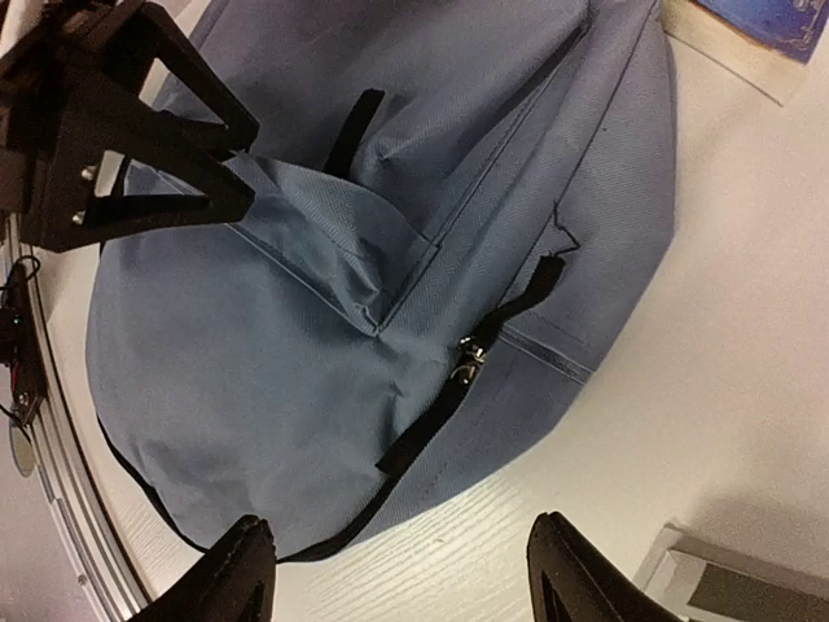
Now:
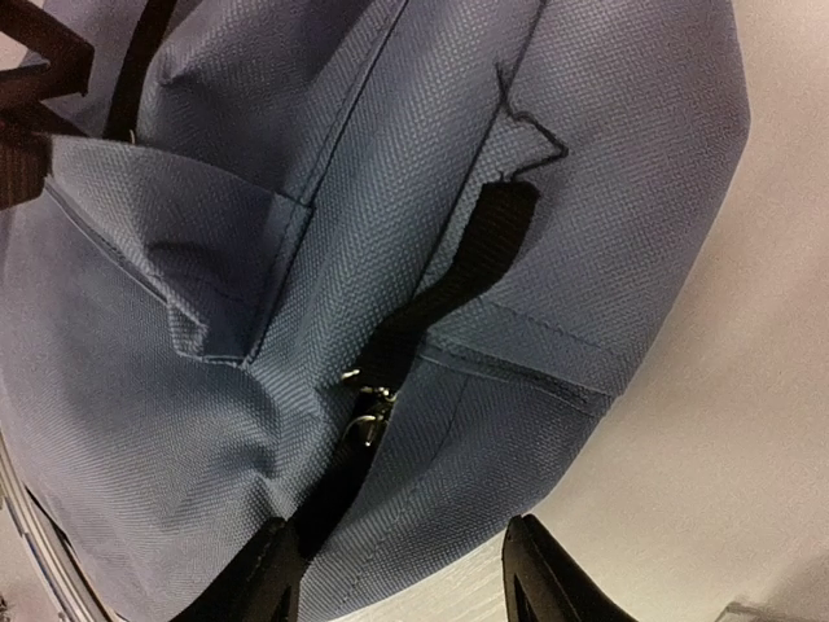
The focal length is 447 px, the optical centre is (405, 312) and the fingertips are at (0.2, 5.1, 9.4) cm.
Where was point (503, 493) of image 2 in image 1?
[526, 427]
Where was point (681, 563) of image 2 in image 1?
[631, 491]
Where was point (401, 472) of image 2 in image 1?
[473, 406]
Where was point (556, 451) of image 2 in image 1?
[557, 401]
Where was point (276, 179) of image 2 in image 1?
[419, 227]
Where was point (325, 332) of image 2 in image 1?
[449, 315]
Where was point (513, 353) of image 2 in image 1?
[544, 341]
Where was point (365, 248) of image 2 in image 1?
[476, 274]
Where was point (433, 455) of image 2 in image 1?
[493, 397]
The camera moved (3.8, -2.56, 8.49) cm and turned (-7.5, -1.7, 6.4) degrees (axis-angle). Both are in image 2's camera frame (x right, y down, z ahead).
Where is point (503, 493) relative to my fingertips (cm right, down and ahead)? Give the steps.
Match in image 1: (526, 427)
Lens distortion: small
Without the rotation = (526, 427) rotated by (7.5, 1.7, -6.4) degrees = (546, 353)
Disparity in y = 353 - 493 = -140 px
Pixels from centre = 353 - 312 = 41 px
Depth = (focal length × move down - pixels from centre × move ahead) / disparity = (447 × (-2.56) - 41 × 8.49) / (-140) = (-1144.32 - 348.09) / (-140) = -1492.41 / (-140) = 10.7 cm
Right of the camera ≈ 2.5 cm
Down from the camera ≈ 4.6 cm
From the fingertips = (right, down, depth) - fingertips = (2.5, 4.6, 10.7) - (0.2, 5.1, 9.4) = (2.3, -0.5, 1.3) cm
Between the fingers? maybe
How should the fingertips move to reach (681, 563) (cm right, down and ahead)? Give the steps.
Match in image 1: (631, 491)
Lens distortion: too large to triangulate
Depth ≈ 9.7 cm
Right of the camera ≈ 7.9 cm
Down from the camera ≈ 7.2 cm
From the fingertips = (right, down, depth) - fingertips = (7.9, 7.2, 9.7) - (0.2, 5.1, 9.4) = (7.7, 2.1, 0.3) cm
Between the fingers? no
